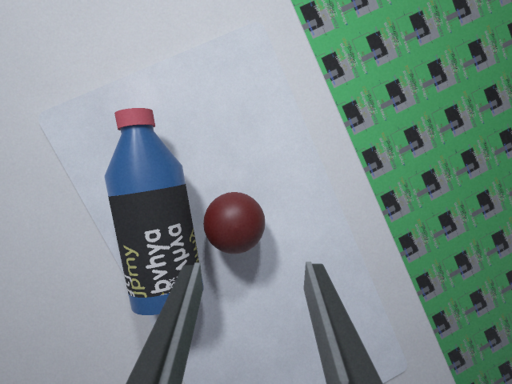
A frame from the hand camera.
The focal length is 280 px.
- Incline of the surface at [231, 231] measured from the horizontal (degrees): 9 degrees
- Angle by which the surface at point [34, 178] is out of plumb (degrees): 90 degrees
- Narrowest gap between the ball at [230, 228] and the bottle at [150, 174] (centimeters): 1 cm
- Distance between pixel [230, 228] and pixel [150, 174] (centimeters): 8 cm
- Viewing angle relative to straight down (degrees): 9 degrees
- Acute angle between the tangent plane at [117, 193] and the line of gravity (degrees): 57 degrees
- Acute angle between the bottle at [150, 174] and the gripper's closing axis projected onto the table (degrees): 82 degrees
